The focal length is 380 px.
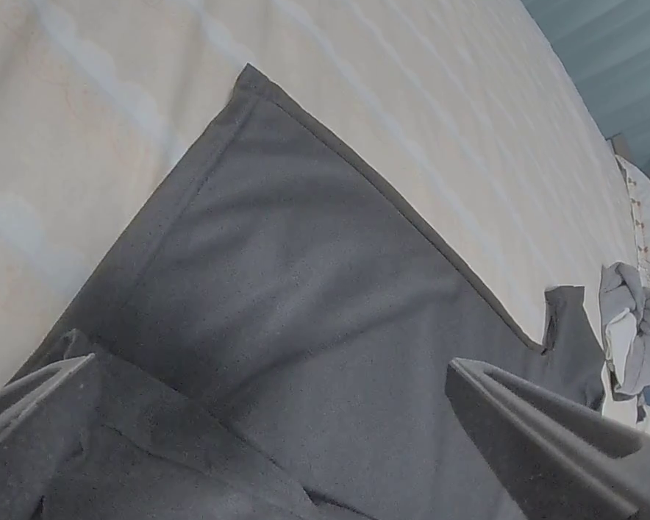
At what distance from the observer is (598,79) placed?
1.318m

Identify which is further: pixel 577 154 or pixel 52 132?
pixel 577 154

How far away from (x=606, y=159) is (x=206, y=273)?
1322mm

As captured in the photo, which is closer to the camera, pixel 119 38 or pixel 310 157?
pixel 119 38

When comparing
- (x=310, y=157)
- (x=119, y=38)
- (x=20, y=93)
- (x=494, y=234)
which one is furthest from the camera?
(x=494, y=234)

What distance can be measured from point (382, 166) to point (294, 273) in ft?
0.388

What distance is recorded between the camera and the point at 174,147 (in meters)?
0.168

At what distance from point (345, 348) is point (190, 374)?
88 millimetres

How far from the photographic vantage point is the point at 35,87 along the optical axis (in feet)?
0.409

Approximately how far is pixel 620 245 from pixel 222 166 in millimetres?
1037

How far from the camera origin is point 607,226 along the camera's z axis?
0.792 meters

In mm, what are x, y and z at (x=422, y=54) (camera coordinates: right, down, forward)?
(108, -209, 359)

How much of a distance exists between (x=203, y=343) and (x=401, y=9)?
39.3 centimetres

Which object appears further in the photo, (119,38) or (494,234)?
(494,234)

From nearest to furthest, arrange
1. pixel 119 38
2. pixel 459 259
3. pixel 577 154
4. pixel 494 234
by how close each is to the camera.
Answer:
pixel 119 38 < pixel 459 259 < pixel 494 234 < pixel 577 154

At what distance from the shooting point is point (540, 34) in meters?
0.932

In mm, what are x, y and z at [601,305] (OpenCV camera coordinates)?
(476, 95, 599)

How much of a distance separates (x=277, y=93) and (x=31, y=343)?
0.590 ft

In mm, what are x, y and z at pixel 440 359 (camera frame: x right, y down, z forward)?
(80, 69, 264)

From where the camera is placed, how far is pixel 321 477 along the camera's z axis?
0.184 m

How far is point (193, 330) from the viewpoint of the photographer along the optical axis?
15.6 centimetres

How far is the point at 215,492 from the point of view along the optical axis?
0.477 ft

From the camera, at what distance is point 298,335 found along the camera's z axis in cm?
19.1
